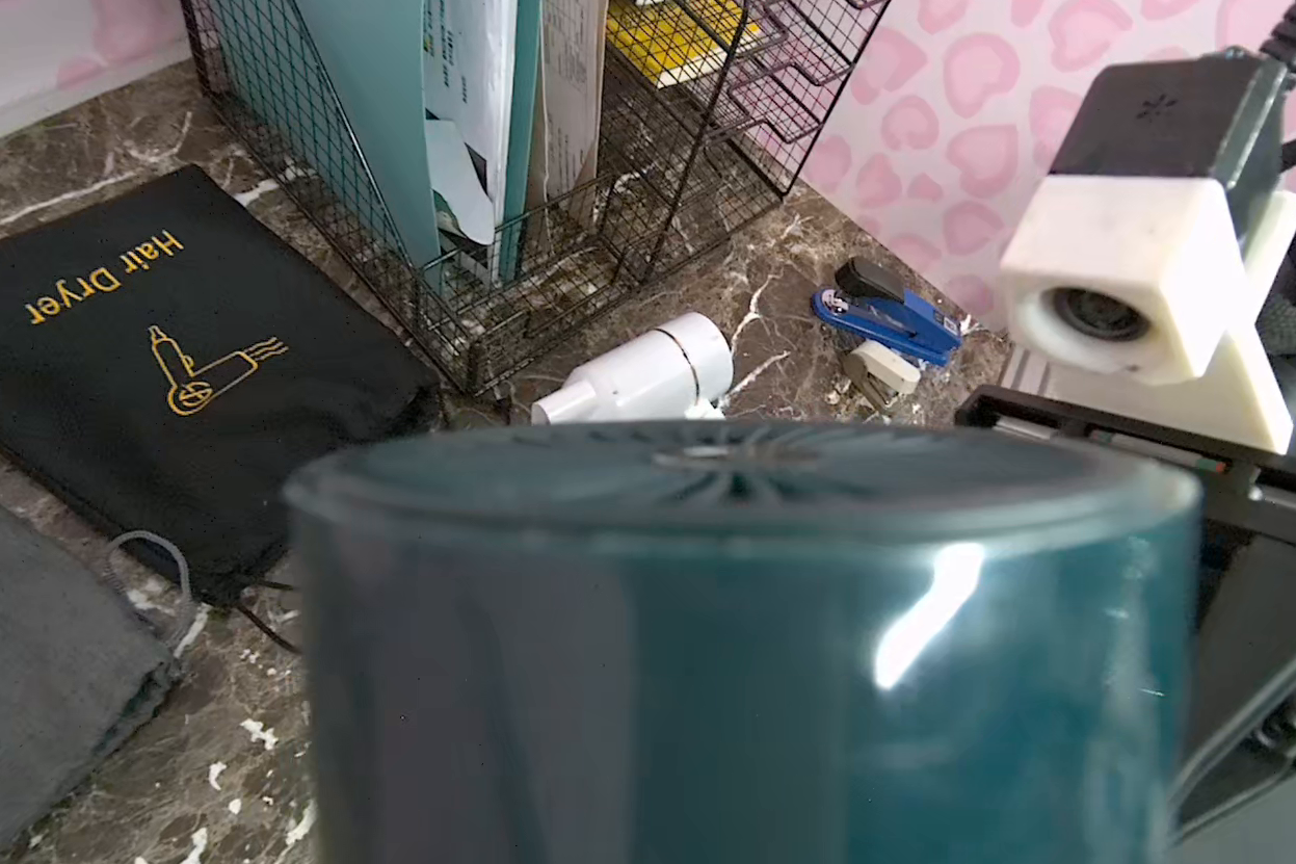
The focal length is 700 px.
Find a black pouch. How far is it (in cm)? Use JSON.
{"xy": [137, 340], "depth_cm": 42.7}
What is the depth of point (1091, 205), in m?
0.123
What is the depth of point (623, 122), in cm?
68.5
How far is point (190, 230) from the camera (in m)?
0.458
